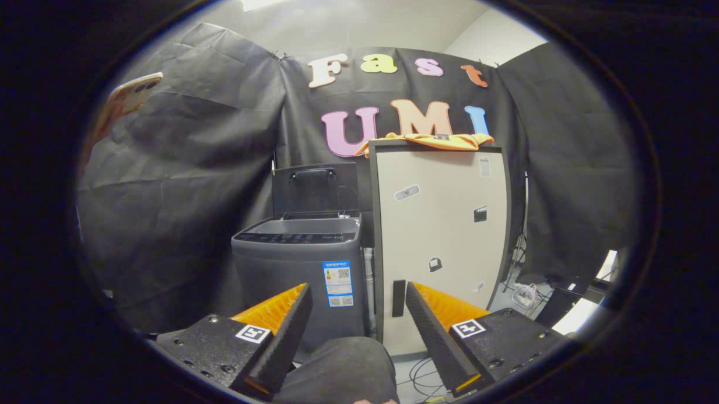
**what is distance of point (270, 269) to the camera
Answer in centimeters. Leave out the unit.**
39.7

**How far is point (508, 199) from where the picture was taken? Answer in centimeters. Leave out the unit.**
38.5

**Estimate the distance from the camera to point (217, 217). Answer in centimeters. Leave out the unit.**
53.6

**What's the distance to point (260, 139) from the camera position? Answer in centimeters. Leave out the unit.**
75.1

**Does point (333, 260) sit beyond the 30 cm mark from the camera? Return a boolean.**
True

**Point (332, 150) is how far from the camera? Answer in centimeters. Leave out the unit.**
94.0

